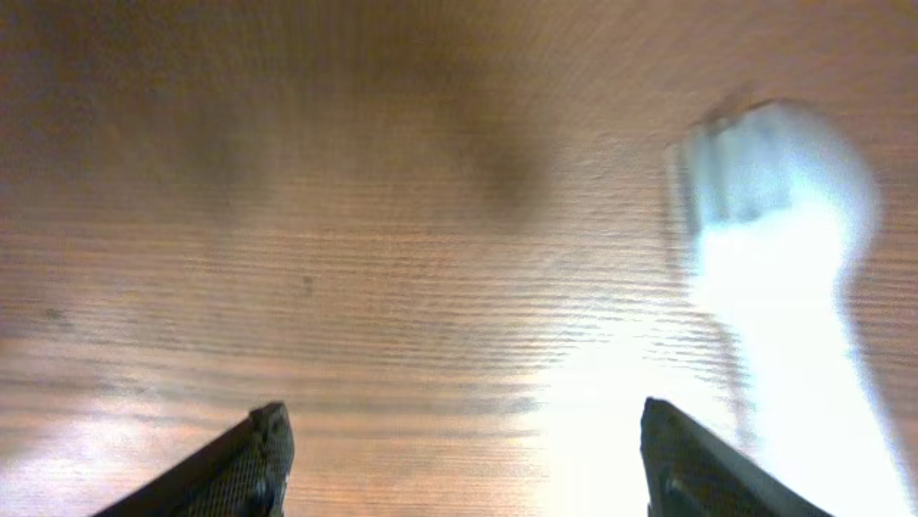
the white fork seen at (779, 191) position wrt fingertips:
Right: 0.091 m, then up: 0.034 m, then forward: 0.054 m.
